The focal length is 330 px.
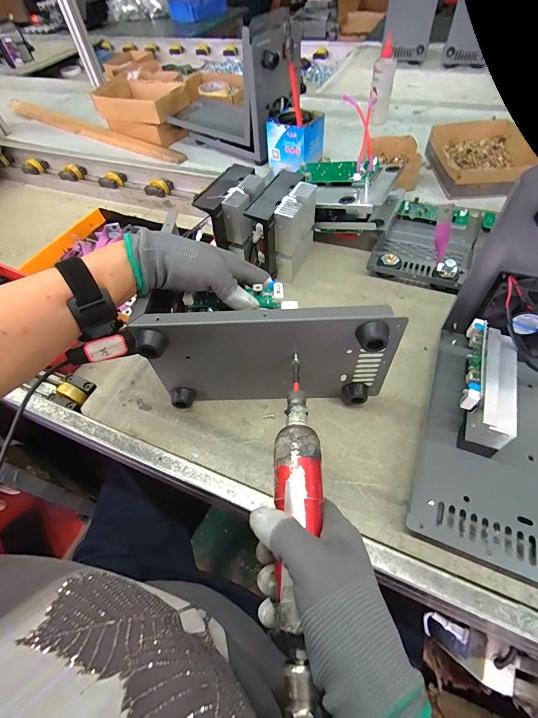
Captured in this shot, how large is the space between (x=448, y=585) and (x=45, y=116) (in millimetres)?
1463

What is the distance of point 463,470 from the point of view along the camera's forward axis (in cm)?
34.9

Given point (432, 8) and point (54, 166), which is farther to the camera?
point (432, 8)

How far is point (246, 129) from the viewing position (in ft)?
2.442

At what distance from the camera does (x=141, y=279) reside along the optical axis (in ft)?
1.048

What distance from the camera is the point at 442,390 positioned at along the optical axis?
15.63 inches

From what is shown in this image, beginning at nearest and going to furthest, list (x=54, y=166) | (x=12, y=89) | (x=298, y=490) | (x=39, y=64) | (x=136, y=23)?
(x=298, y=490) → (x=54, y=166) → (x=12, y=89) → (x=39, y=64) → (x=136, y=23)

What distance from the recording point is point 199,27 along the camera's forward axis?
1.699m

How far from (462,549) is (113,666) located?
29.8 centimetres

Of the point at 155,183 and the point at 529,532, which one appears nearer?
the point at 529,532

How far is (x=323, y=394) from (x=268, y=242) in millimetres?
239

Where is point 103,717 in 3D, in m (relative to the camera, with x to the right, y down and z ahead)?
(-0.083, 0.180, 0.166)

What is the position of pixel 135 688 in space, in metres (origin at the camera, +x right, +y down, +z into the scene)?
(-0.074, 0.183, 0.183)

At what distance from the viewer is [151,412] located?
430 mm

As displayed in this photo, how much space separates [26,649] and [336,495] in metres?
0.274

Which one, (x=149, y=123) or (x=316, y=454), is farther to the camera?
(x=149, y=123)

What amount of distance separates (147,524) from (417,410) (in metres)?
0.454

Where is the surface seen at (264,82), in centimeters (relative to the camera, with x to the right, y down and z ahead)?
(-0.9, -56.2, 66.9)

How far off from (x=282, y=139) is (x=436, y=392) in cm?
60.7

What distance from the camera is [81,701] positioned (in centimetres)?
16.6

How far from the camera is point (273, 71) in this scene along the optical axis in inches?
26.23

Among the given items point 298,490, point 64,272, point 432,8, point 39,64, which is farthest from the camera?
point 39,64

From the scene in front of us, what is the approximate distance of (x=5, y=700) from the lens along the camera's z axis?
0.494 feet
